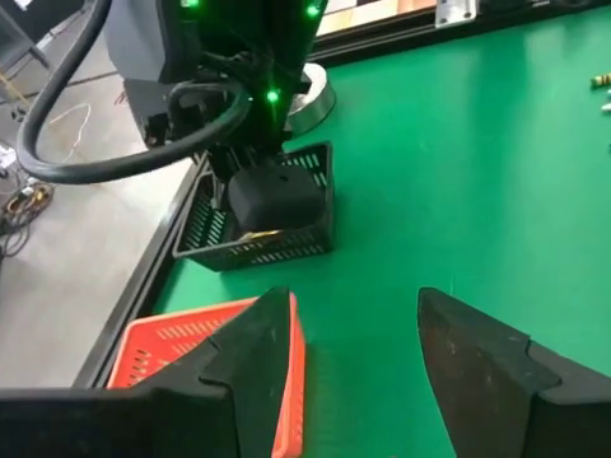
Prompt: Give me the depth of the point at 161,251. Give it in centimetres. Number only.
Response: 46.3

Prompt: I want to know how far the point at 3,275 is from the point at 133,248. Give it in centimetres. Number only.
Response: 86.6

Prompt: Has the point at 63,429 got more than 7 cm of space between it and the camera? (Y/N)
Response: N

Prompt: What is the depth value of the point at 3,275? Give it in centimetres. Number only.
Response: 223.9

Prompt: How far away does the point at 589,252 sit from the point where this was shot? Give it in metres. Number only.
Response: 0.297

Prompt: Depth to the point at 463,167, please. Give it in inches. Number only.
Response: 15.5

